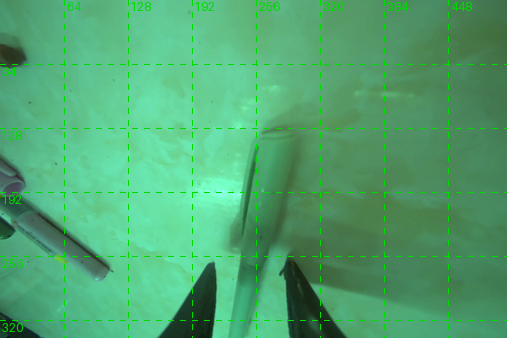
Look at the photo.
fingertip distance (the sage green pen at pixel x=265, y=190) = 4.4 centimeters
